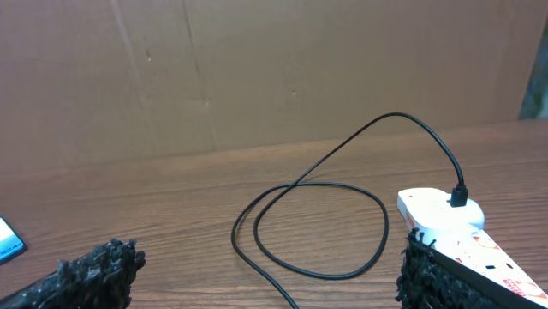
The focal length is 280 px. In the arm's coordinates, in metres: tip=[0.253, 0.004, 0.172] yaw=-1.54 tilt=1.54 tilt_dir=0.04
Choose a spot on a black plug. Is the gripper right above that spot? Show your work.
Black plug: at (459, 194)
Spot straight below the gripper: below the picture
Gap right in the picture ≈ 0.176 m
Gap up in the picture ≈ 0.166 m
Picture right, in the arm's axes = (cos(yaw), sin(yaw)) = (cos(-1.54), sin(-1.54)) = (0.031, -1.000)
Picture up, in the arm's axes = (-sin(yaw), cos(yaw)) = (1.000, 0.031)
Move = gap right × picture right + gap up × picture up = 0.176 × (0.031, -1.000) + 0.166 × (1.000, 0.031) = (0.171, -0.171) m
New position = tip + move = (0.253, 0.004) + (0.171, -0.171) = (0.424, -0.167) m
Distance to move = √(0.171² + (-0.171)²) = 0.242 m
Lined up (within 0.02 m)? 0.242 ≥ 0.02, so no
